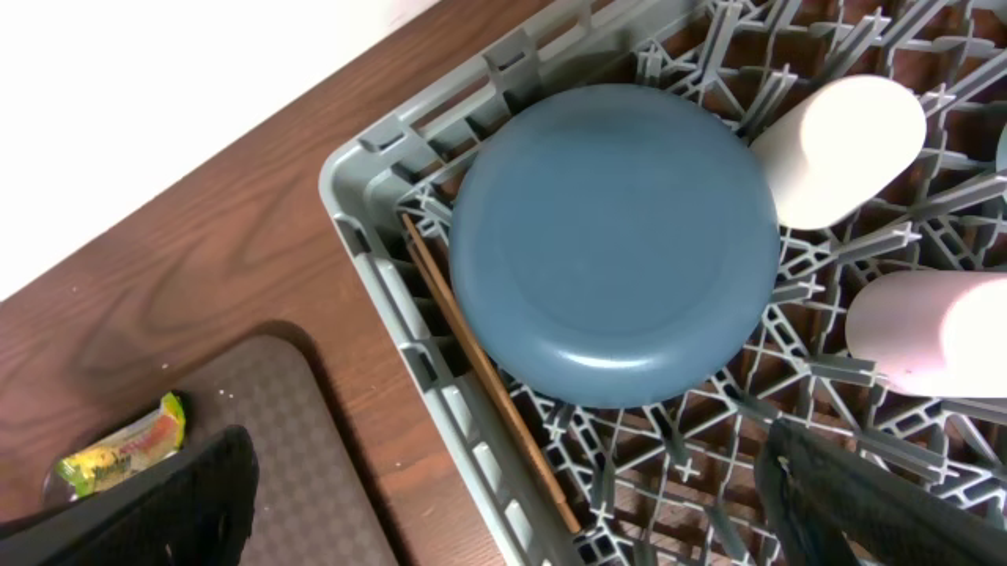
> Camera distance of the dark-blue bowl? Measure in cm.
~27.2 centimetres
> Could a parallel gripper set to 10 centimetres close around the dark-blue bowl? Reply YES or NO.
NO
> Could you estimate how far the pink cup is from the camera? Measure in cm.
~24.8 centimetres
